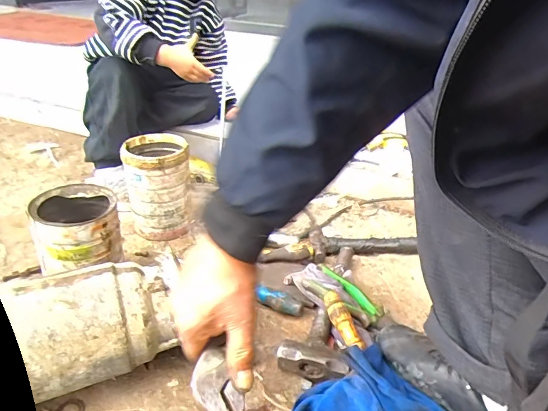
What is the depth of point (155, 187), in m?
0.793
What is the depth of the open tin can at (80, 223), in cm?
66.9
